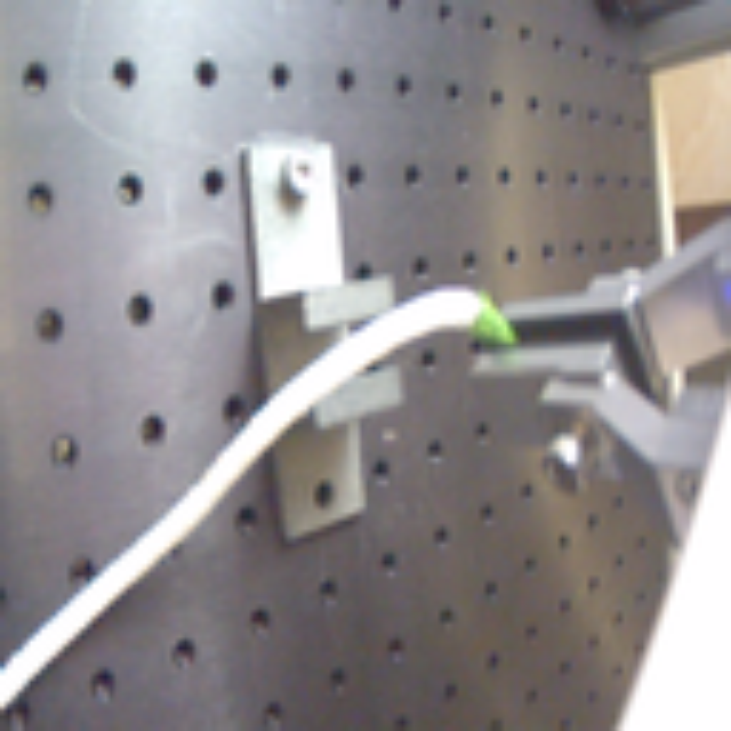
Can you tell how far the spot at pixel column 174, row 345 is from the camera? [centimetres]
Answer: 15.7
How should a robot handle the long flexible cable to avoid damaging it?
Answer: Grip it gently but firmly near its end, and avoid bending it sharply or pulling it taut.
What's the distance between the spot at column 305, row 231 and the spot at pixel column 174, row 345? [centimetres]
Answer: 4.7
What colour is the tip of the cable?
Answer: The tip of the cable is green.
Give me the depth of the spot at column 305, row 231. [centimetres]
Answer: 17.6
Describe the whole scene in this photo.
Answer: A dark metal panel covered in a grid of round holes fills most of the view, with a silvery metal piece with two small prongs fastened to it by a bolt. A long flexible cable runs up from the lower left, passes in front of the prongs, and ends at the metal jaws of a gripper on the right. A bright white surface fills the lower right corner.
